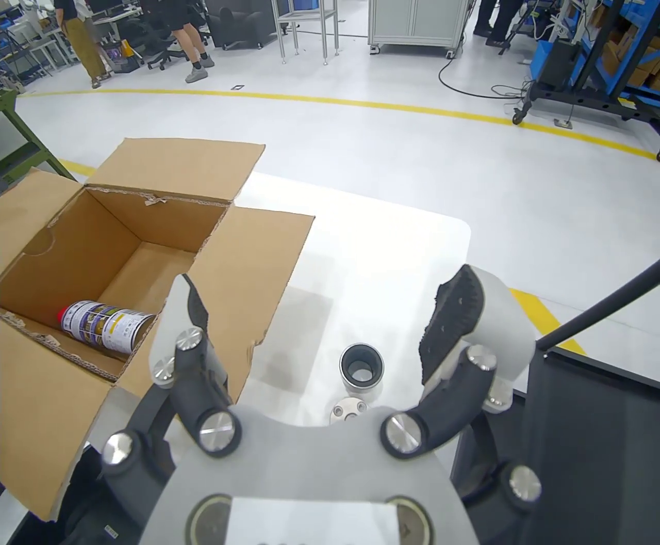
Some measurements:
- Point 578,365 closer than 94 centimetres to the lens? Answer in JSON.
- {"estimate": true}
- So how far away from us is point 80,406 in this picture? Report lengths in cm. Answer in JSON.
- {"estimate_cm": 20.6}
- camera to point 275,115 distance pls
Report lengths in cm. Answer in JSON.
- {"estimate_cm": 209.7}
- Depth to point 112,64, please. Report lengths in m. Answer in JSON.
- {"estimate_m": 3.566}
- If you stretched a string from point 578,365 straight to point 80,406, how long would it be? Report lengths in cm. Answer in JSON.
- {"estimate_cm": 82.3}
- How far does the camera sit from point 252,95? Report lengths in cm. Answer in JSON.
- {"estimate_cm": 240.7}
